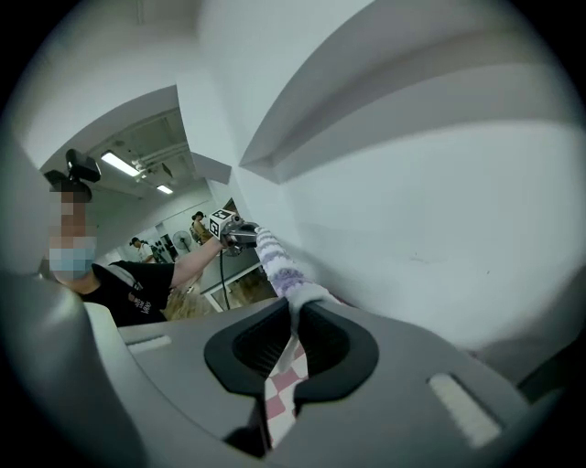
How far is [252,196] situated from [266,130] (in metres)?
0.343

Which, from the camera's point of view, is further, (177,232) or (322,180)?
(177,232)

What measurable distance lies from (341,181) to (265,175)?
410mm

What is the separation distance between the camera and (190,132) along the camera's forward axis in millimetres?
460

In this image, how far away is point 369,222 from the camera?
0.363 meters

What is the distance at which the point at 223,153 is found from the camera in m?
0.546

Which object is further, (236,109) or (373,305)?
(373,305)

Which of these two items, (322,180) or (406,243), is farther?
(322,180)

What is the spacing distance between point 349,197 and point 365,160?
4.66 inches

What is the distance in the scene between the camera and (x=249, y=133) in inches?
13.76

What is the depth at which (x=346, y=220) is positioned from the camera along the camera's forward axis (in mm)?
431

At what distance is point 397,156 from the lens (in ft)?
0.748

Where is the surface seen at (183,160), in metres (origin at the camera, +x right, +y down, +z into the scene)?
(-3.076, -1.991, 2.995)

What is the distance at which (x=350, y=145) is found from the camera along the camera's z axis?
0.302 meters

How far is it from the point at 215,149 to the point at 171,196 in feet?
20.318

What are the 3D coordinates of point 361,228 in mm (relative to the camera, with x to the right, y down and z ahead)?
(203, -11, 394)

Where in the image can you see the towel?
(280,264)

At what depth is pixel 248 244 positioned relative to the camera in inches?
17.65
